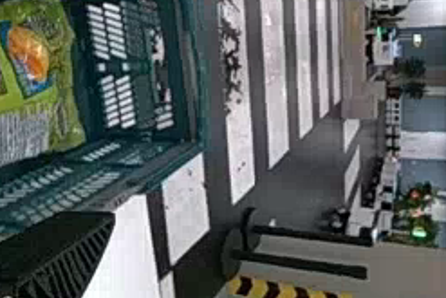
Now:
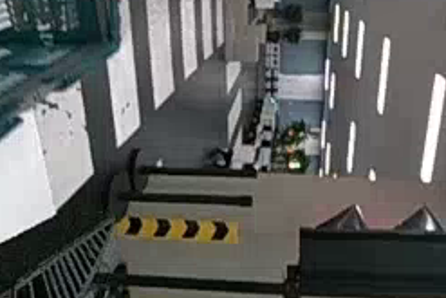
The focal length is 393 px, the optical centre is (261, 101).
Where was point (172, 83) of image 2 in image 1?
[287, 143]
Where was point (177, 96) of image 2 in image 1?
[292, 155]
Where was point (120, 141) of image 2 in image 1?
[235, 199]
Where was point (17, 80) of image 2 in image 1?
[118, 171]
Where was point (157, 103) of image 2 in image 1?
[272, 162]
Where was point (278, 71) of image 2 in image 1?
[400, 128]
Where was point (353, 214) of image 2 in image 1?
out of view
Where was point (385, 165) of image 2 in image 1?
out of view
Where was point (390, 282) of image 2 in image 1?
out of view
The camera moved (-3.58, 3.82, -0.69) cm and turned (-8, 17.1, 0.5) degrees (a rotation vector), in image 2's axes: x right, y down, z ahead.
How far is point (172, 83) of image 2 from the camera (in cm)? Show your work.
Same point in image 1: (287, 143)
Lens distortion: small
With the camera's turn undone = (287, 143) rotated by (8, -17.1, -0.5) degrees = (168, 88)
Parallax in y = 88 - 83 = 5 px, too small to triangulate
Depth: about 367.8 cm
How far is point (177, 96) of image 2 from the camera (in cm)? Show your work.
Same point in image 1: (292, 155)
Lens distortion: small
With the camera's turn undone = (292, 155) rotated by (8, -17.1, -0.5) degrees = (174, 100)
Parallax in y = 100 - 96 = 4 px, too small to triangulate
Depth: about 388.2 cm
